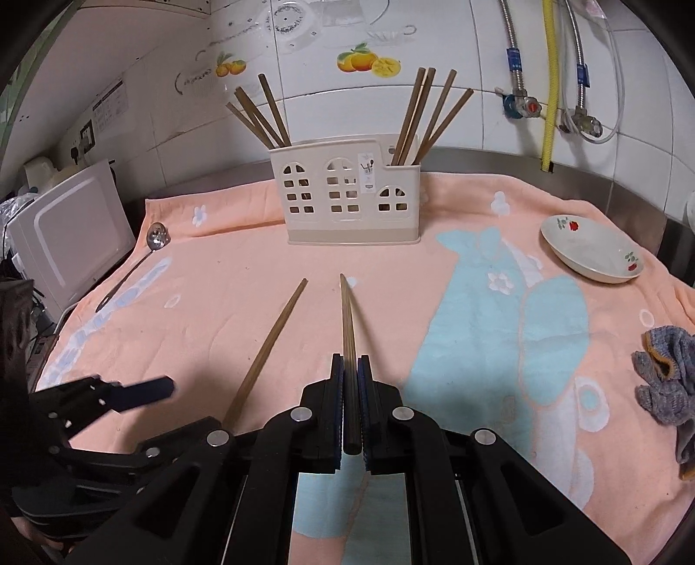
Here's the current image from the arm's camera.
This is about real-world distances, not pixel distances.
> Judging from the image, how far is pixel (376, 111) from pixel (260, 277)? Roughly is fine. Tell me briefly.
It's about 32 centimetres.
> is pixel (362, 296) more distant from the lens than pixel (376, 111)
no
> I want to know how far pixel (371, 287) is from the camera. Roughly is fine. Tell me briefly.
Around 28 centimetres.
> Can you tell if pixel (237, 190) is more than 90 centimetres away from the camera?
no
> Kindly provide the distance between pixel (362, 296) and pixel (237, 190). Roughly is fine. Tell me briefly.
I'd say 33 centimetres.
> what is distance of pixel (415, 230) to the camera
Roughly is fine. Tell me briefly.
That's 34 centimetres.
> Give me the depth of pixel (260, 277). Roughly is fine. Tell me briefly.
I'd estimate 32 centimetres.
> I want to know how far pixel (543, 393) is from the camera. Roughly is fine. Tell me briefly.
Approximately 15 centimetres.
